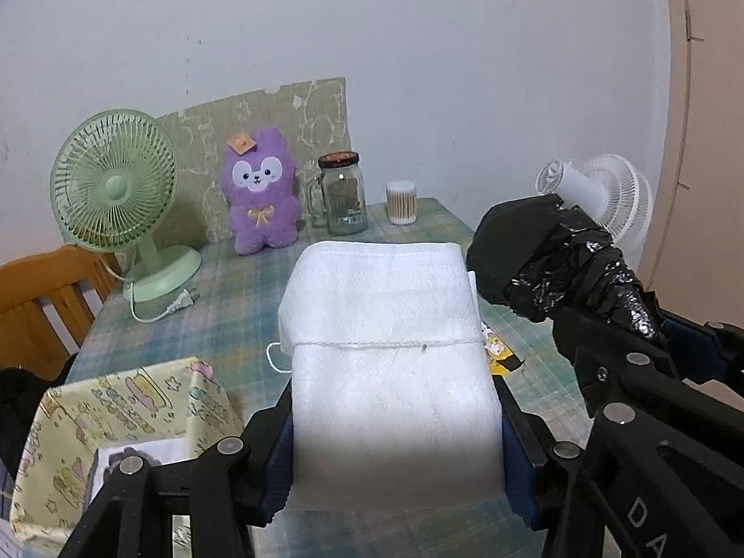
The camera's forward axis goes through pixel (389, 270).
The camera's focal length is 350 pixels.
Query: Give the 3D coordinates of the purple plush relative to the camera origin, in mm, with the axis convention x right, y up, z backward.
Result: [-245, 185, -566]
